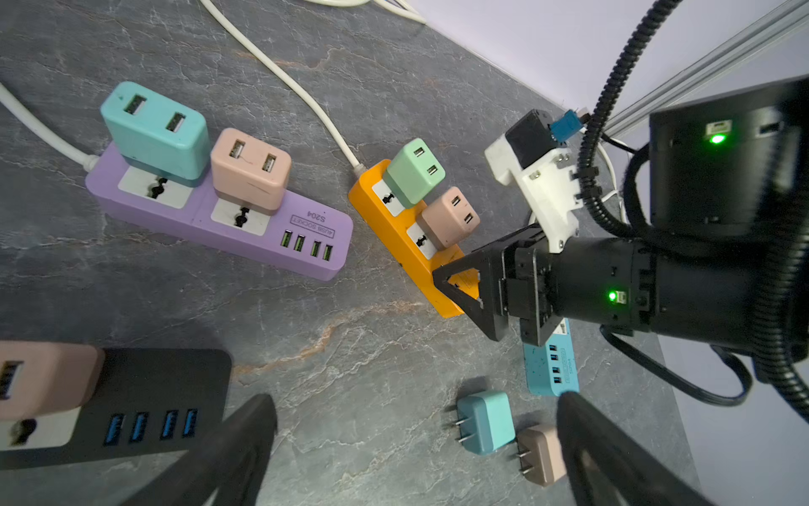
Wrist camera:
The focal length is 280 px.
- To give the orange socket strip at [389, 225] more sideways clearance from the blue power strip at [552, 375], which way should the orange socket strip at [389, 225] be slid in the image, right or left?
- Left
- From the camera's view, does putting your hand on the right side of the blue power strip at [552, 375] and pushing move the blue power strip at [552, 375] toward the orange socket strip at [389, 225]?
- Yes
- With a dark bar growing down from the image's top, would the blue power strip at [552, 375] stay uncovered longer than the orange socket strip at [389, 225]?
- Yes
